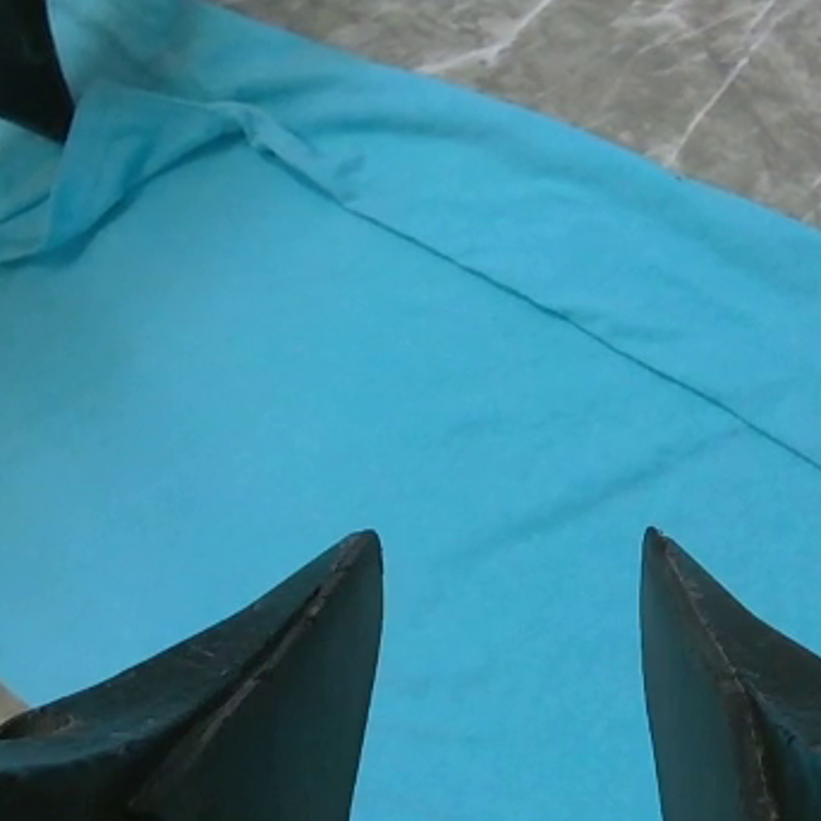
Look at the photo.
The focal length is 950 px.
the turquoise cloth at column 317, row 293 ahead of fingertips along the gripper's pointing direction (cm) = 25.7
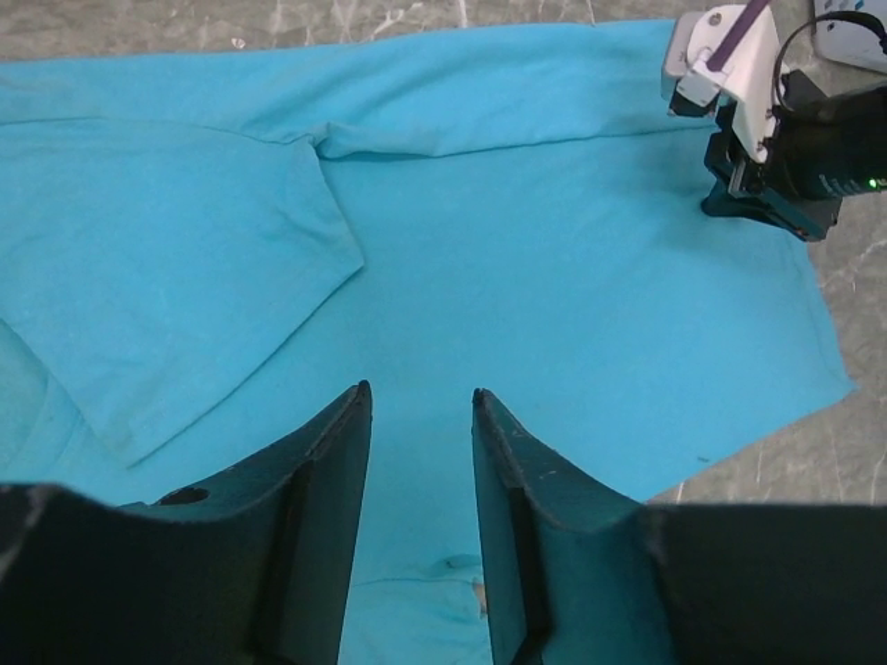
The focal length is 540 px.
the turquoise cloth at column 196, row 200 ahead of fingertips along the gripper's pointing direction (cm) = 15.7
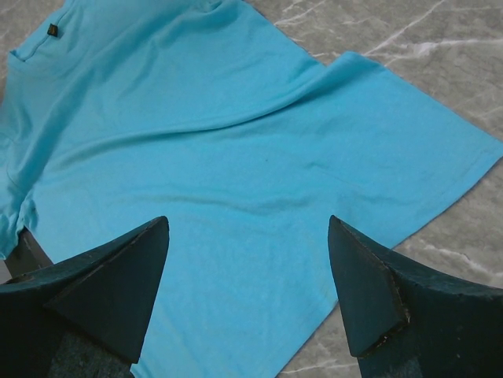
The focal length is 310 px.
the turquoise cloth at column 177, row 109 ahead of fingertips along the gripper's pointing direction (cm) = 22.3
